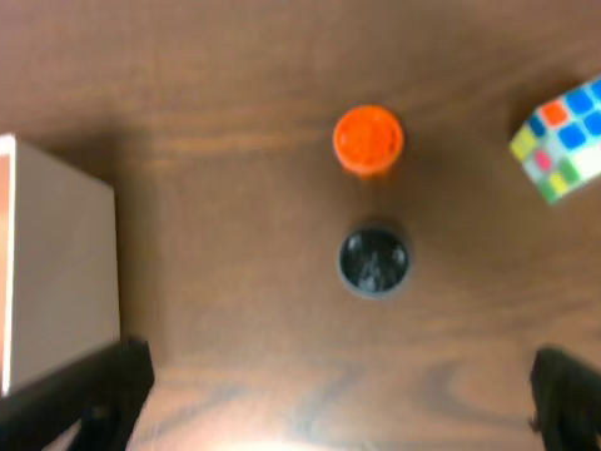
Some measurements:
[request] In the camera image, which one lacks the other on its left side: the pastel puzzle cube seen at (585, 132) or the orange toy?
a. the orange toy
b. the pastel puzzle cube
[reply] a
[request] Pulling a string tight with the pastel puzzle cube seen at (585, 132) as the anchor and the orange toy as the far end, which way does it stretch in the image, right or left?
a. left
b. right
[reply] a
